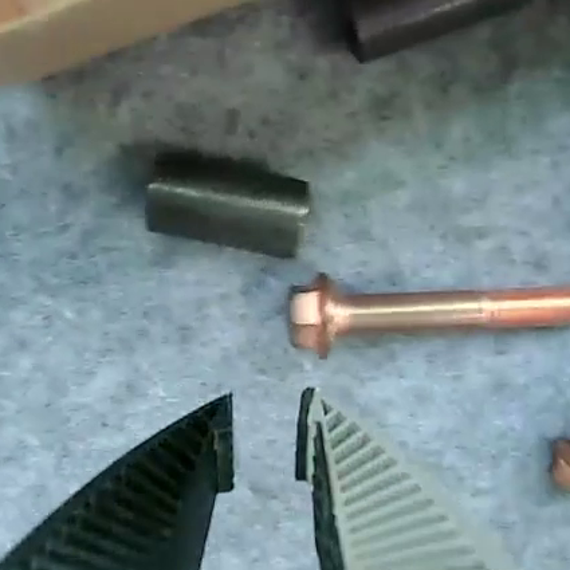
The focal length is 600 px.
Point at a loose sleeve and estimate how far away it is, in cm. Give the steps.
Position in the image: (227, 219)
Edge pixels: (146, 185), (308, 218)
Span in pixels = √((308 − 146)² + (218 − 185)²) = 165 px
True span ≈ 3.5 cm
Distance from the camera = focal length × true span / span in pixels = 600 × 3.5 / 165 = 12.7 cm
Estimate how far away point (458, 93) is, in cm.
13.2
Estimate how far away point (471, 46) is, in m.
0.128
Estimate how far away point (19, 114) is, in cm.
13.6
